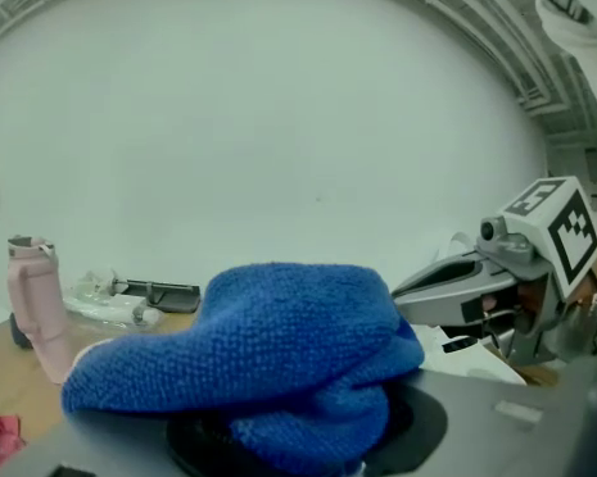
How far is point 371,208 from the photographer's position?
29.46 inches

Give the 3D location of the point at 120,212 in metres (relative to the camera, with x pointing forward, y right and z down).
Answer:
(0.551, -0.639, -0.109)

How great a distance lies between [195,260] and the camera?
61.5cm

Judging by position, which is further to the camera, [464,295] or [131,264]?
[131,264]

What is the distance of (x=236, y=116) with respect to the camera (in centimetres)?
61.8

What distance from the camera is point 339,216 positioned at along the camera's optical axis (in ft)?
2.36

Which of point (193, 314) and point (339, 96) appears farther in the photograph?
point (339, 96)

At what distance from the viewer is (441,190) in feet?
2.73

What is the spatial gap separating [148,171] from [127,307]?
1.499 feet

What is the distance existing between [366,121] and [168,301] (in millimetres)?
1008

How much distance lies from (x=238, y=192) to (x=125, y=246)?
18.20 inches

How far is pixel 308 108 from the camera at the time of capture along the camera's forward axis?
2.190ft

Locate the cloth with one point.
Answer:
(270, 349)

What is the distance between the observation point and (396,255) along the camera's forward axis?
79.6cm

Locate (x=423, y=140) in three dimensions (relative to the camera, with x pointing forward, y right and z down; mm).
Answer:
(787, 586, -477)

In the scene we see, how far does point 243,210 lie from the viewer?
0.64 metres

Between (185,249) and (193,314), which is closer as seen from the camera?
(193,314)

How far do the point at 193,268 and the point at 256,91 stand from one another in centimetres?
68.1
